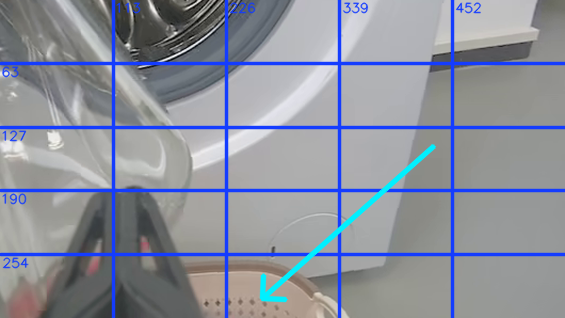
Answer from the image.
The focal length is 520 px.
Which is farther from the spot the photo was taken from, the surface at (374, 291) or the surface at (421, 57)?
surface at (374, 291)
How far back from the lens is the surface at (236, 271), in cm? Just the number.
58.0
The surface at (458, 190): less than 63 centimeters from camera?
No.
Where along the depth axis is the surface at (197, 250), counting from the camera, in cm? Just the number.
64.1
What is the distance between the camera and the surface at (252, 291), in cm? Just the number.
59.0
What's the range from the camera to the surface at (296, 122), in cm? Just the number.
58.3
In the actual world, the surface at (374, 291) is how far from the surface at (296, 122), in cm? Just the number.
30.6
